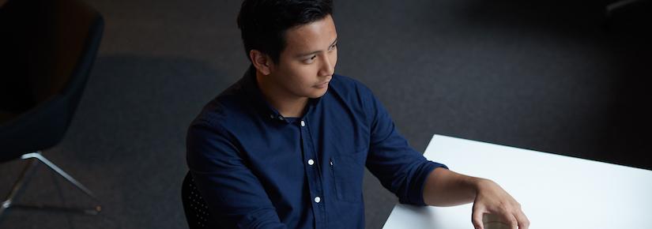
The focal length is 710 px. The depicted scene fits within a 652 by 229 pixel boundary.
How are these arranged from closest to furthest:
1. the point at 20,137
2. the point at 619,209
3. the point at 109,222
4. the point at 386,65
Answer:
the point at 619,209 < the point at 20,137 < the point at 109,222 < the point at 386,65

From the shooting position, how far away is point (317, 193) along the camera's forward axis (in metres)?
1.54

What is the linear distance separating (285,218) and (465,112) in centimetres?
167

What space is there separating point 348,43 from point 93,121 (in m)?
1.31

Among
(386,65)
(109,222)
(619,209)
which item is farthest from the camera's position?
(386,65)

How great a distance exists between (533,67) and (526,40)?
254 millimetres

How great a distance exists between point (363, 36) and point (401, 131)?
90 centimetres

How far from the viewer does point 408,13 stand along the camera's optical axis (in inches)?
153

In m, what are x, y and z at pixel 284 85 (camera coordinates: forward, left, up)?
(1.40, 0.08, 0.06)

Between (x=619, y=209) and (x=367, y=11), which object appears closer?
(x=619, y=209)

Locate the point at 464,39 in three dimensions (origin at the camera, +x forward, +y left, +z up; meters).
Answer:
(3.58, -0.69, 0.38)

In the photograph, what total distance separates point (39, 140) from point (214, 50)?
5.11 ft

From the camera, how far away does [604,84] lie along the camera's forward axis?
3100 millimetres

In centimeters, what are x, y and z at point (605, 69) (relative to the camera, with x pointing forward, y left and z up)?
(320, -125, 20)

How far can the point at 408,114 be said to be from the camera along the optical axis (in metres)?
3.07

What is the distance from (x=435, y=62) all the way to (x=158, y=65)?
1.40m

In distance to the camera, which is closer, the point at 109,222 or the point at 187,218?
the point at 187,218

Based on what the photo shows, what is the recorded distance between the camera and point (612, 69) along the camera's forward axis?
320 centimetres

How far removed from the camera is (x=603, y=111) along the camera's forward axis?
2.94 meters

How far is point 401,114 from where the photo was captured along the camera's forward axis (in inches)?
121

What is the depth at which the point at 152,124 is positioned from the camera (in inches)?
125

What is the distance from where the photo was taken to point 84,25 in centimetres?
239

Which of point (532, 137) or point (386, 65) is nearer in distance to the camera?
point (532, 137)
